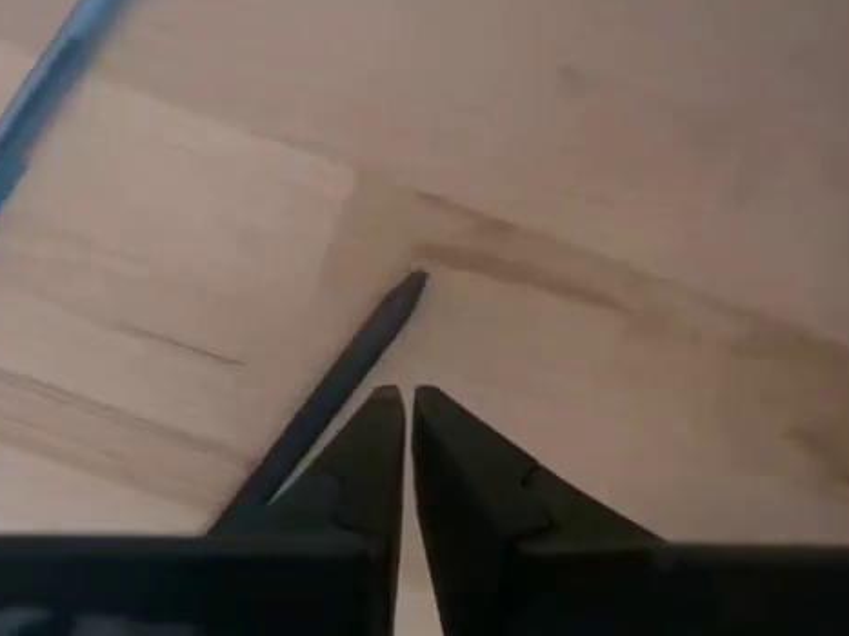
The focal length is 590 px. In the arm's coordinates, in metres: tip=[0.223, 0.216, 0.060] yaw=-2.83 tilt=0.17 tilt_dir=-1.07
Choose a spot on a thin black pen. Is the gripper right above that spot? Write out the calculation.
Thin black pen: at (351, 362)
Spot straight below the gripper: (393, 325)
Error right in the image ≈ -0.012 m
Error up in the image ≈ -0.011 m
Image right, in the arm's axes = (cos(yaw), sin(yaw)) = (cos(-2.83), sin(-2.83)) = (-0.952, -0.307)
Image up, in the arm's axes = (-sin(yaw), cos(yaw)) = (0.307, -0.952)
Move = error right × image right + error up × image up = -0.012 × (-0.952, -0.307) + (-0.011) × (0.307, -0.952) = (0.008, 0.014) m
Goal = tip + move = (0.223, 0.216) + (0.008, 0.014) = (0.231, 0.230) m
Distance to move = √(0.008² + 0.014²) = 0.016 m
Lined up (within 0.02 m)? 0.016 < 0.02, so yes
